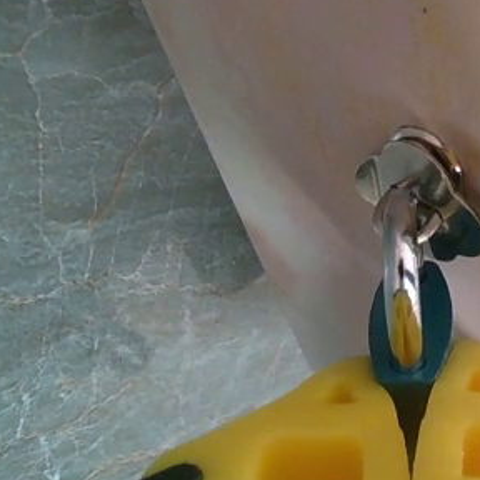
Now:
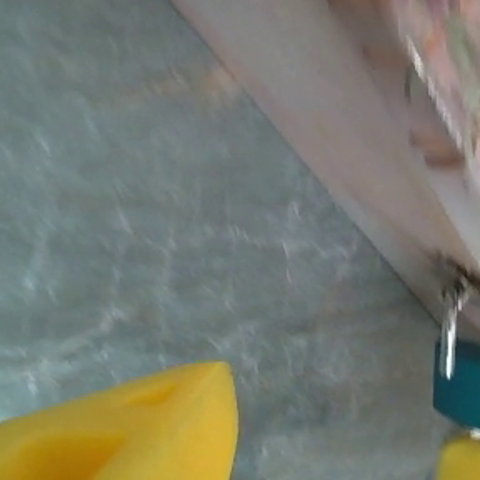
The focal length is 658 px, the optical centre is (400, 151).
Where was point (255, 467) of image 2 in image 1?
[12, 418]
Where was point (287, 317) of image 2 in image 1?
[47, 194]
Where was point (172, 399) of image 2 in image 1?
on the gripper
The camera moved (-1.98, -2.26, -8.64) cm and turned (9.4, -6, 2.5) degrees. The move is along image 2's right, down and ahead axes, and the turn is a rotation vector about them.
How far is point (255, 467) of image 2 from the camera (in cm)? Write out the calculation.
Match in image 1: (12, 418)
Lens distortion: small
Corrected for the turn = (12, 418) rotated by (-9.4, 6, -2.5) degrees = (86, 551)
Parallax in x = 86 - 255 = -169 px
Pixels from centre = 86 - 400 = -314 px
Depth = (focal length × move right - pixels from centre × move ahead) / parallax = (658 × (-1.98) - (-314) × (-8.64)) / (-169) = (-1302.84 - 2712.96) / (-169) = -4015.8 / (-169) = 23.8 cm
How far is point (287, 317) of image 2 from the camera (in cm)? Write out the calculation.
Match in image 1: (47, 194)
Lens distortion: small
Corrected for the turn = (47, 194) rotated by (-9.4, 6, -2.5) degrees = (128, 314)
Parallax in x = 128 - 287 = -159 px
Pixels from centre = 128 - 400 = -272 px
Depth = (focal length × move right - pixels from centre × move ahead) / parallax = (658 × (-1.98) - (-272) × (-8.64)) / (-159) = (-1302.84 - 2350.08) / (-159) = -3652.92 / (-159) = 23.0 cm
